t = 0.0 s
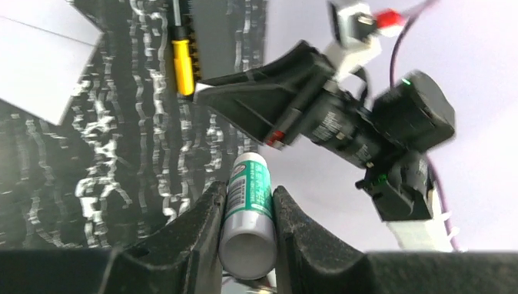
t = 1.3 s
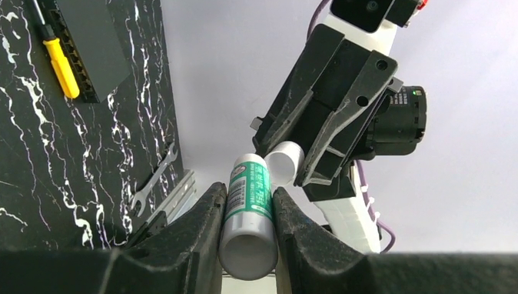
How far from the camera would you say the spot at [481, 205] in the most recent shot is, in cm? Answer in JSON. {"estimate_cm": 79}
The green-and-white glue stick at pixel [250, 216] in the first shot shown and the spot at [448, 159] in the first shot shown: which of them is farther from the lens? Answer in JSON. {"estimate": "spot at [448, 159] in the first shot shown"}
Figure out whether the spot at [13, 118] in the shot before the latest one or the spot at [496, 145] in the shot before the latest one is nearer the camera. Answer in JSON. {"estimate": "spot at [13, 118] in the shot before the latest one"}
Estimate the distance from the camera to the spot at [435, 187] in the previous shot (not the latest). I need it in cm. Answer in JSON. {"estimate_cm": 41}
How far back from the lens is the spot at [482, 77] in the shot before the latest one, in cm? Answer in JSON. {"estimate_cm": 68}
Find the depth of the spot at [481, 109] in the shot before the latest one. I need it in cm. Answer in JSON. {"estimate_cm": 69}
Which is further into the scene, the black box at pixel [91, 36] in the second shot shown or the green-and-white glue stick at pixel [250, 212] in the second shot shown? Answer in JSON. {"estimate": "black box"}
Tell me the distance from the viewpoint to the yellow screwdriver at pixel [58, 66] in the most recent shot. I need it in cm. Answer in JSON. {"estimate_cm": 43}
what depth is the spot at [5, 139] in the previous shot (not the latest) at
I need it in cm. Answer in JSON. {"estimate_cm": 28}
